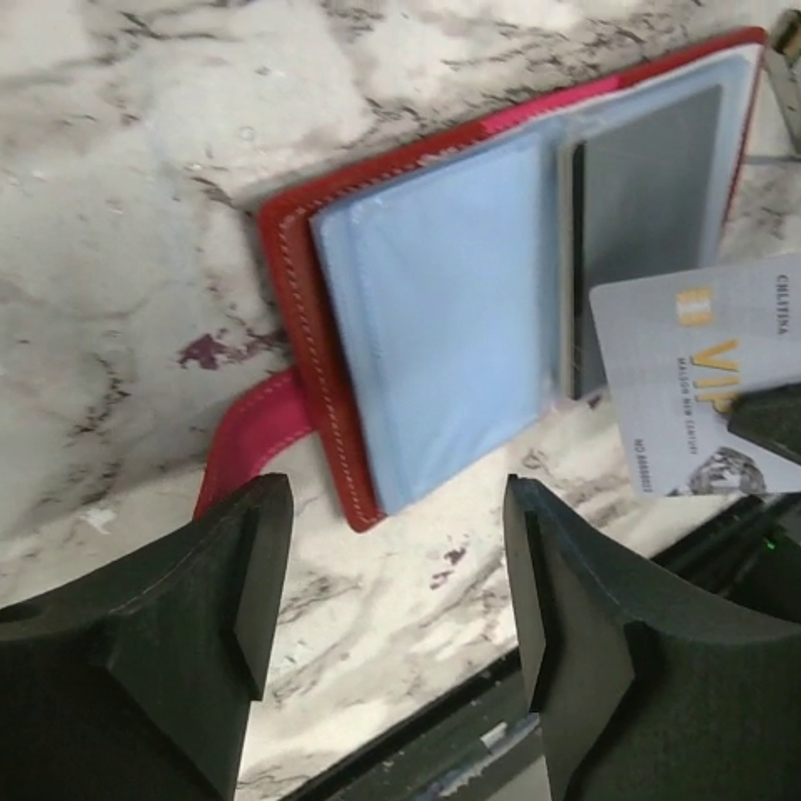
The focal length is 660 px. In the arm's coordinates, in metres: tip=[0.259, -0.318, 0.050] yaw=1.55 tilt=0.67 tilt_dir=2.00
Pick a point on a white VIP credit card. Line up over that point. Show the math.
White VIP credit card: pixel (706, 386)
Going straight down, the gripper lands at: (338, 433)
Error right in the image ≈ 0.098 m
Error up in the image ≈ -0.001 m
Image right, in the arm's axes = (cos(yaw), sin(yaw)) = (cos(1.55), sin(1.55)) = (0.021, 1.000)
Image up, in the arm's axes = (-sin(yaw), cos(yaw)) = (-1.000, 0.021)
Move = error right · image right + error up · image up = 0.098 · (0.021, 1.000) + (-0.001) · (-1.000, 0.021) = (0.003, 0.098) m
New position = tip + move = (0.259, -0.318) + (0.003, 0.098) = (0.262, -0.220) m
Length of the move = √(0.003² + 0.098²) = 0.098 m
Lined up already (within 0.02 m)? 0.098 ≥ 0.02, so no
